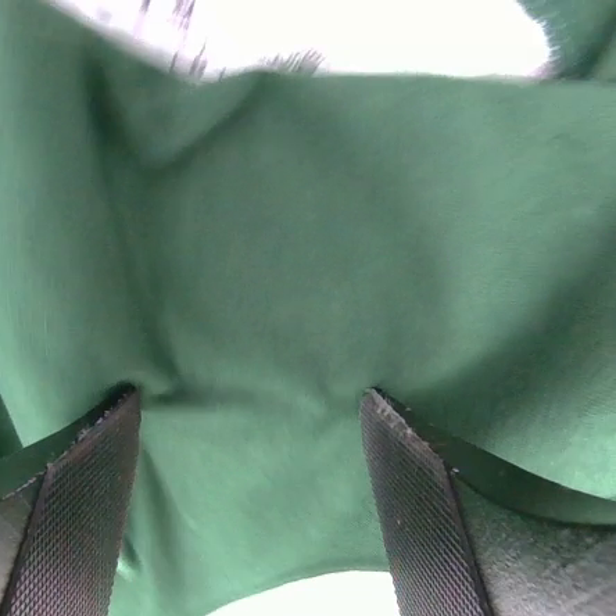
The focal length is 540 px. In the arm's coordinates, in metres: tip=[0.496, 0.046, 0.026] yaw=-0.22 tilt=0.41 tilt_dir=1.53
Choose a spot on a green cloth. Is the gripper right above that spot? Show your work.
Green cloth: at (56, 221)
Where the gripper would land: (250, 403)
Gap right in the image ≈ -0.043 m
Gap up in the image ≈ 0.053 m
Image right, in the arm's axes = (cos(yaw), sin(yaw)) = (cos(-0.22), sin(-0.22)) = (0.976, -0.218)
Image up, in the arm's axes = (-sin(yaw), cos(yaw)) = (0.218, 0.976)
Move = gap right * image right + gap up * image up = -0.043 * (0.976, -0.218) + 0.053 * (0.218, 0.976) = (-0.030, 0.061) m
Goal = tip + move = (0.496, 0.046) + (-0.030, 0.061) = (0.466, 0.107) m
Length of the move = sqrt((-0.030)^2 + 0.061^2) = 0.068 m
Lined up (within 0.02 m)? 0.068 >= 0.02, so no
